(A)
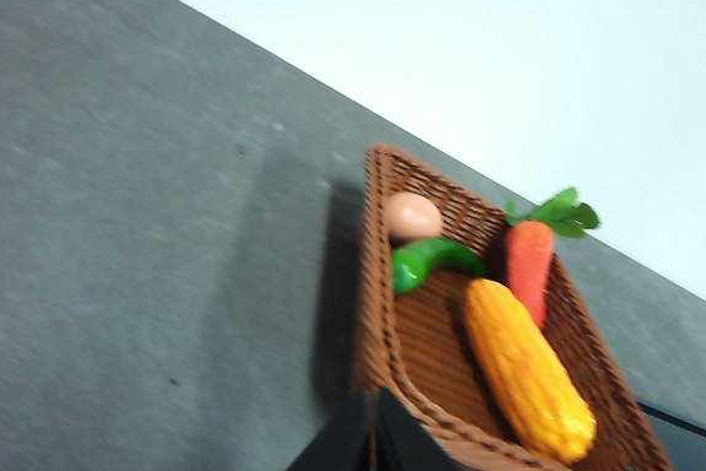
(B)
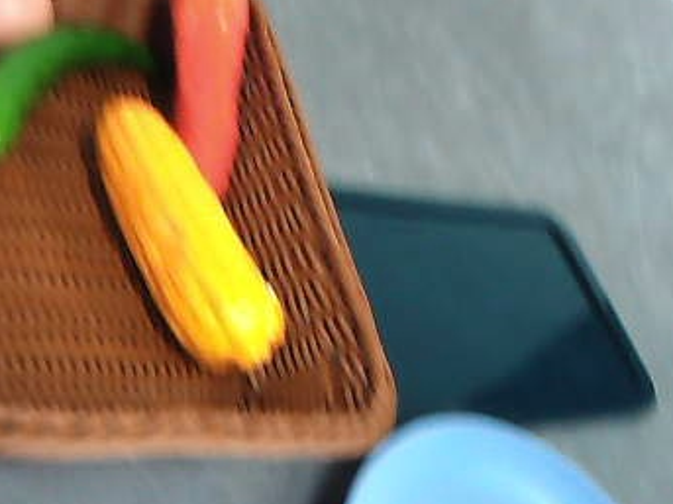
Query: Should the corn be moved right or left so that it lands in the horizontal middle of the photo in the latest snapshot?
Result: right
